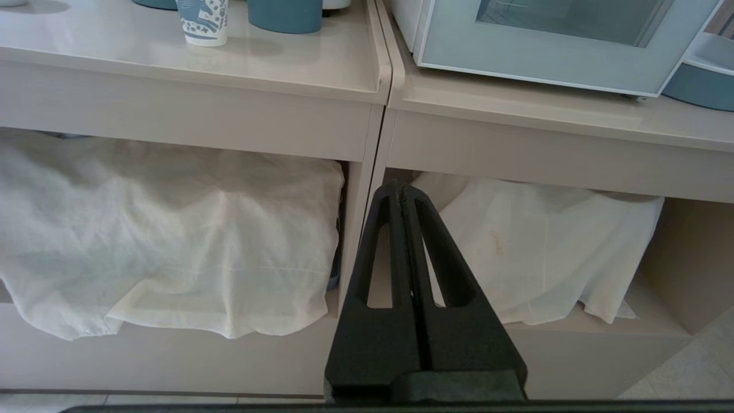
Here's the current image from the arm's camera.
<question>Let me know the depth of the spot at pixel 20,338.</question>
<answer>Close to 76.0 cm.</answer>
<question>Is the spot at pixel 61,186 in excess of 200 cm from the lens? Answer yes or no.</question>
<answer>No</answer>
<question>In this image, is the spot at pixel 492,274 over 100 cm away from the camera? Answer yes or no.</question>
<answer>No</answer>
